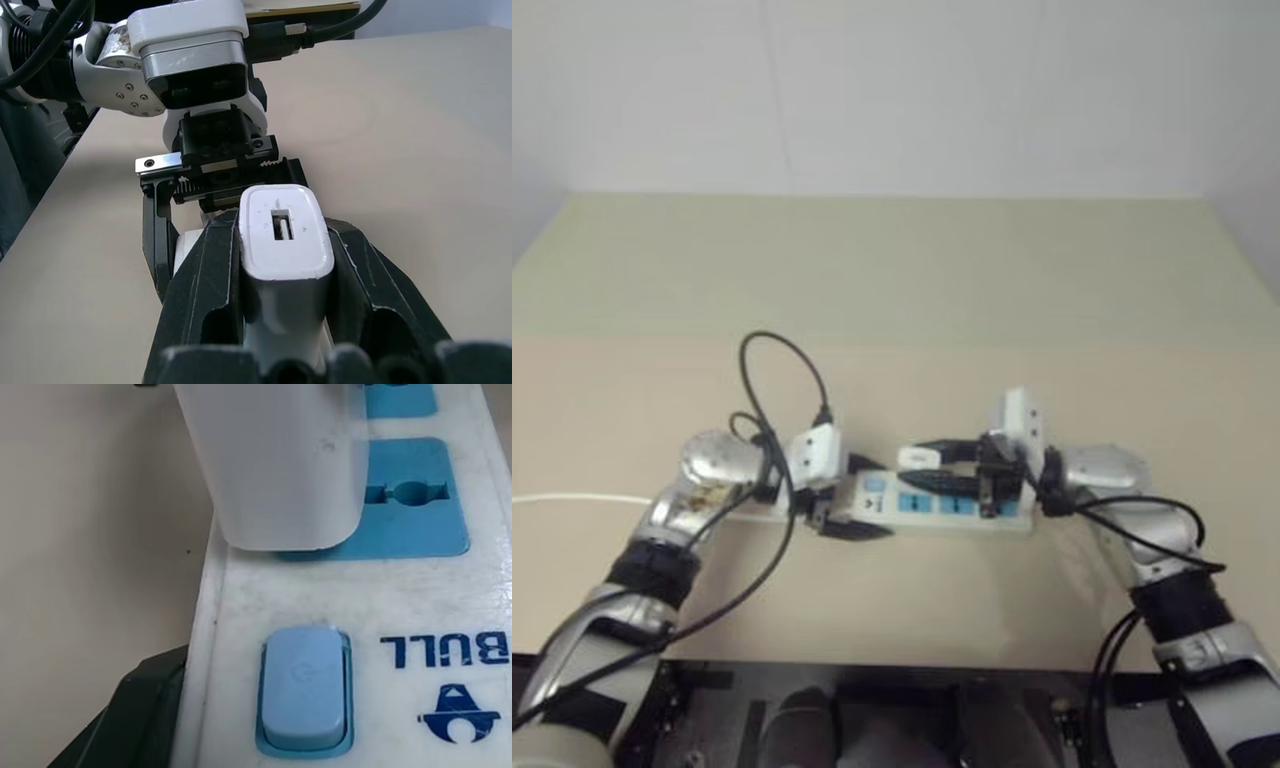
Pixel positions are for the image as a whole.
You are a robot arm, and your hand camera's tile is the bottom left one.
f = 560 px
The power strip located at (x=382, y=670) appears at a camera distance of 7.8 cm.
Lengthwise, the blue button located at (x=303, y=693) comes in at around 1.8 cm.
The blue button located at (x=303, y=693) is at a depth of 7.3 cm.
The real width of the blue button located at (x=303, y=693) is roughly 1.2 cm.
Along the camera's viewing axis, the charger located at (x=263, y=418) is 6.8 cm out.
